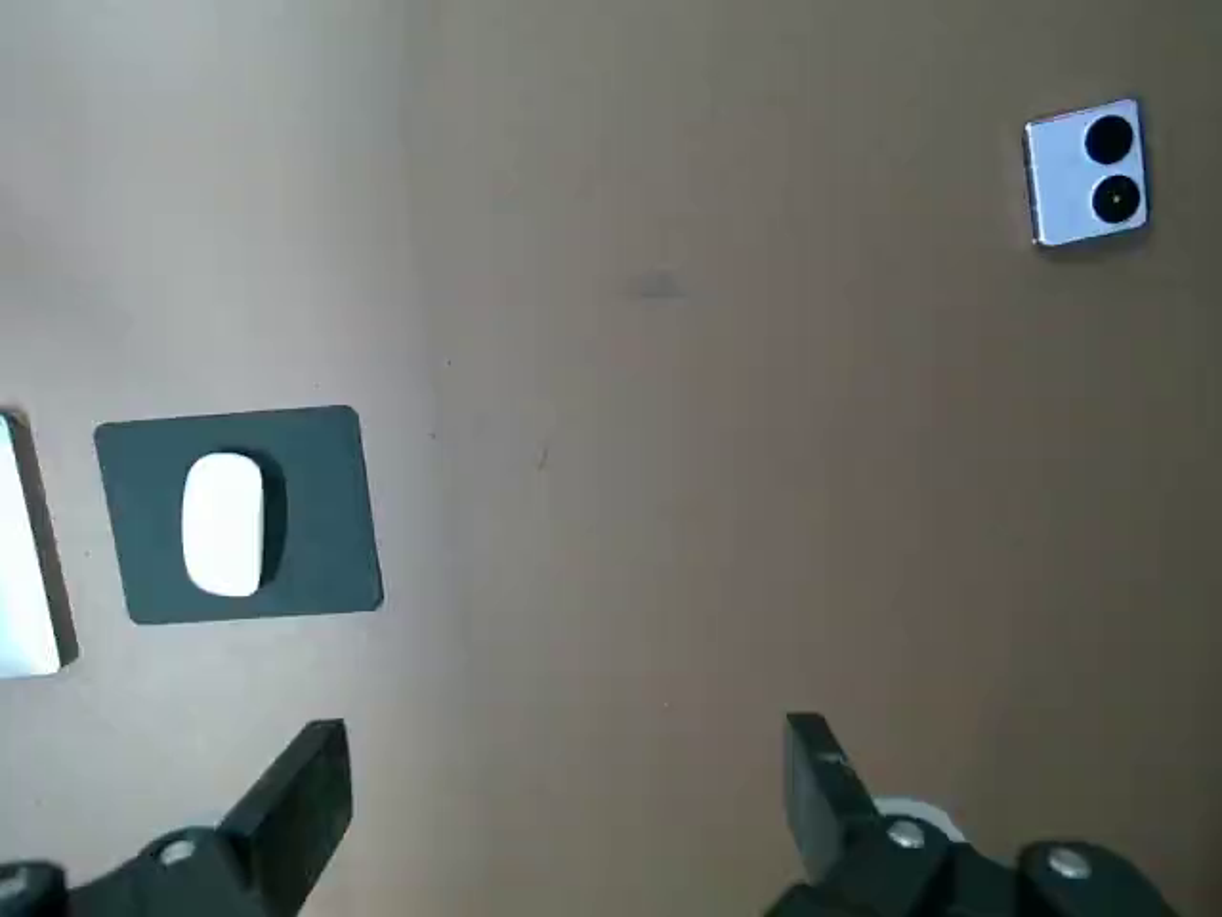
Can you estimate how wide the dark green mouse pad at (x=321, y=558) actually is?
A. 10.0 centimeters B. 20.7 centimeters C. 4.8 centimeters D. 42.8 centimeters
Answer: B
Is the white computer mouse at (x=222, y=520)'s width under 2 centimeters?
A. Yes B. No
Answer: B
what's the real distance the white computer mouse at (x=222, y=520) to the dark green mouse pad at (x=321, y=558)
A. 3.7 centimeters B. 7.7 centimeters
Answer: B
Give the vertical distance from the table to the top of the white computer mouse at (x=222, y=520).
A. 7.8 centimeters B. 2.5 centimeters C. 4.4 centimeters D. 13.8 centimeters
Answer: B
